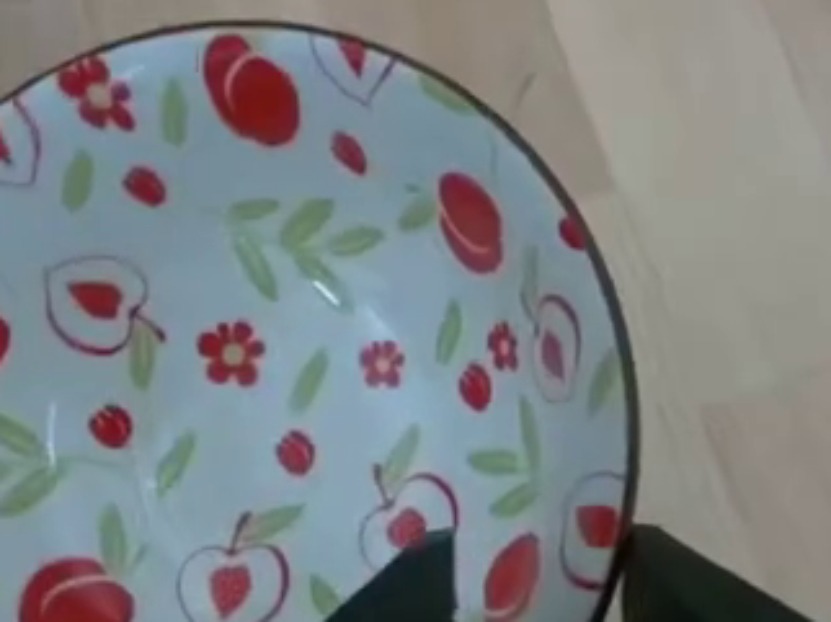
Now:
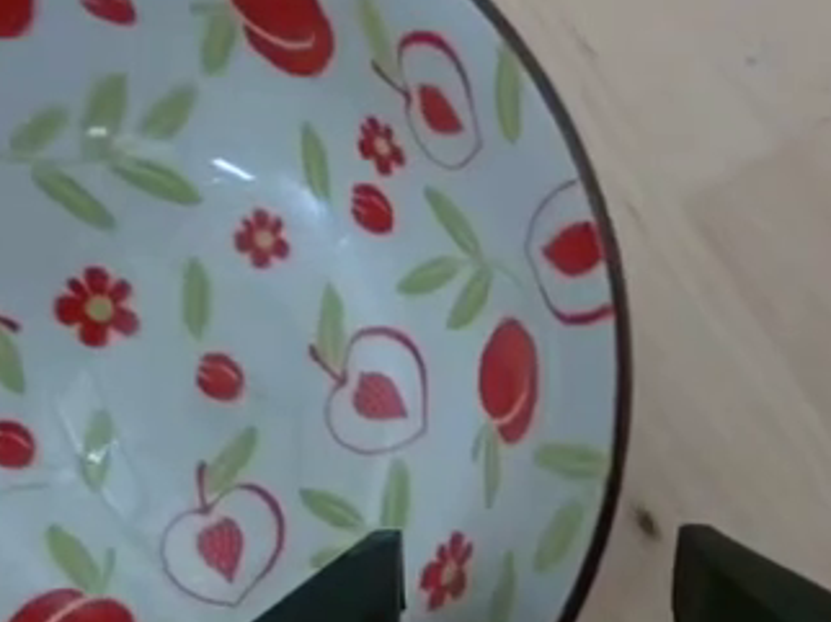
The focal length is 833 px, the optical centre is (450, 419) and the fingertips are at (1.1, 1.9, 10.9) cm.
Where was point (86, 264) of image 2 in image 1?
[239, 317]
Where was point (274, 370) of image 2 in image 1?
[338, 469]
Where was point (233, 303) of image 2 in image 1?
[336, 401]
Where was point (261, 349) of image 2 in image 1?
[336, 449]
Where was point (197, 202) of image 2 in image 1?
[347, 313]
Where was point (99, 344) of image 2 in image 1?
[218, 381]
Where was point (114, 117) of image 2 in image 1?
[315, 225]
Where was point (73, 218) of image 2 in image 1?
[247, 280]
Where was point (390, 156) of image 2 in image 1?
[507, 357]
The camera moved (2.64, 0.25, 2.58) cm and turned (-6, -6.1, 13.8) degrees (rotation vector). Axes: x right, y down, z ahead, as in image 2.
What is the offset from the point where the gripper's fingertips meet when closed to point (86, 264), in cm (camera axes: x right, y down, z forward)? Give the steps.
Same point in image 1: (239, 317)
Lens distortion: small
Without the rotation = (239, 317) rotated by (6, 6.1, -13.8) degrees = (300, 274)
Disparity in x = 300 − 86 = 214 px
Pixels from centre = 300 − 450 = -150 px
Depth = (focal length × move right − pixels from centre × move ahead) / disparity = (833 × 2.64 − (-150) × 2.58) / 214 = (2199.12 − (-387)) / 214 = 2586.12 / 214 = 12.1 cm
Right of the camera = (x − centre x) × depth / focal length = (86 − 450) × 12.1 / 833 = -5.3 cm
Down from the camera = (y − centre y) × depth / focal length = (264 − 419) × 12.1 / 833 = -2.3 cm
Offset = (right, down, depth) − fingertips = (-5.3, -2.3, 12.1) − (1.1, 1.9, 10.9) = (-6.4, -4.2, 1.2) cm
Between the fingers? no
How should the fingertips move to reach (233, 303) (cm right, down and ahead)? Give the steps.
Same point in image 1: (336, 401)
Lens distortion: small
Without the rotation = (336, 401) rotated by (6, 6.1, -13.8) degrees = (413, 332)
Disparity in x = 413 − 233 = 180 px
Pixels from centre = 413 − 450 = -37 px
Depth = (focal length × move right − pixels from centre × move ahead) / disparity = (833 × 2.64 − (-37) × 2.58) / 180 = (2199.12 − (-95.46)) / 180 = 2294.58 / 180 = 12.7 cm
Right of the camera = (x − centre x) × depth / focal length = (233 − 450) × 12.7 / 833 = -3.3 cm
Down from the camera = (y − centre y) × depth / focal length = (303 − 419) × 12.7 / 833 = -1.8 cm
Offset = (right, down, depth) − fingertips = (-3.3, -1.8, 12.7) − (1.1, 1.9, 10.9) = (-4.4, -3.7, 1.8) cm
Between the fingers? no
